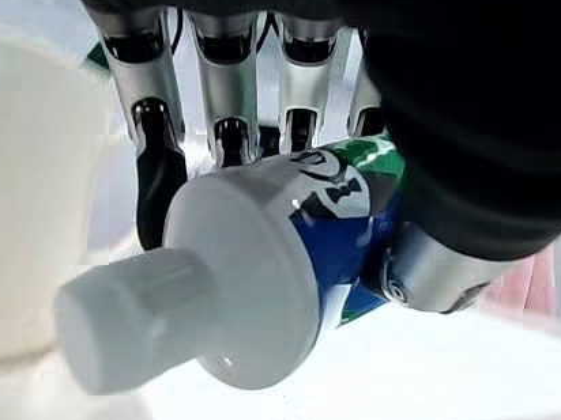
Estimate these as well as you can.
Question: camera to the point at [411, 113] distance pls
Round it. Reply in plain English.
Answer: Looks like 6 cm.

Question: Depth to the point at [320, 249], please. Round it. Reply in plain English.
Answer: 9 cm or so.

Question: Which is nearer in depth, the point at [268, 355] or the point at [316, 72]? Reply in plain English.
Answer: The point at [268, 355] is the nearer one.

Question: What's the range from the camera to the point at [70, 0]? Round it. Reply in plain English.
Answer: Around 48 cm.

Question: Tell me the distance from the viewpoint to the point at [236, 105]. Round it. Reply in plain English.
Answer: Close to 16 cm.

